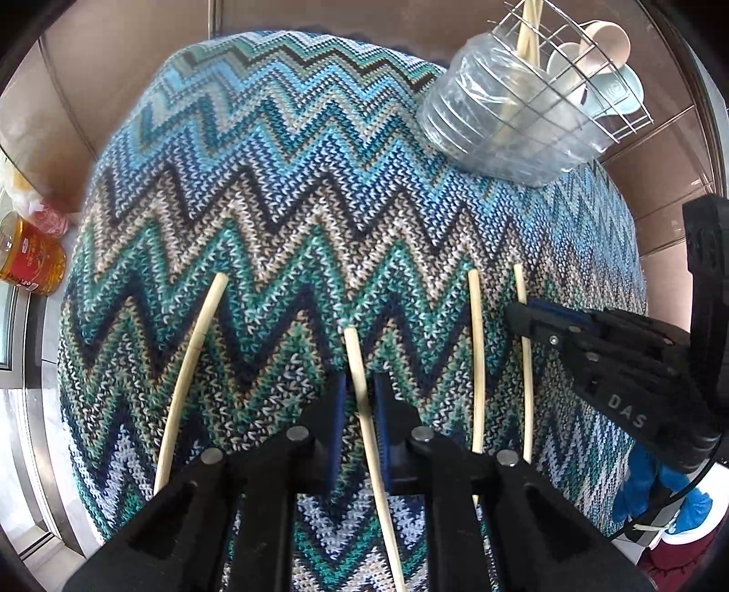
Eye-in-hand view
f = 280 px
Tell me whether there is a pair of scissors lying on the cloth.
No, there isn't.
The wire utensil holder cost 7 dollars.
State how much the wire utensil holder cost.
The wire utensil holder cost 7 dollars.
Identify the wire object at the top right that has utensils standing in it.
It is a wire basket used as a utensil holder.
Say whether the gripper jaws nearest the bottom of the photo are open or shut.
The jaws are open, with a gap between them.
If I drew a straight line from the zigzag knit cloth at <291, 191> to pixel <319, 126>, how long would it be? Use a full sentence.
The Euclidean distance from the zigzag knit cloth at <291, 191> to pixel <319, 126> measures 54mm.
the depth at the zigzag knit cloth at <291, 191>? Use a full sentence.
From the viewpoint of this photo, the zigzag knit cloth at <291, 191> is 129mm away.
What is the distance between the camera and pixel <181, 291>? Use a full sentence.
Looking through the camera, pixel <181, 291> is about 105mm away.
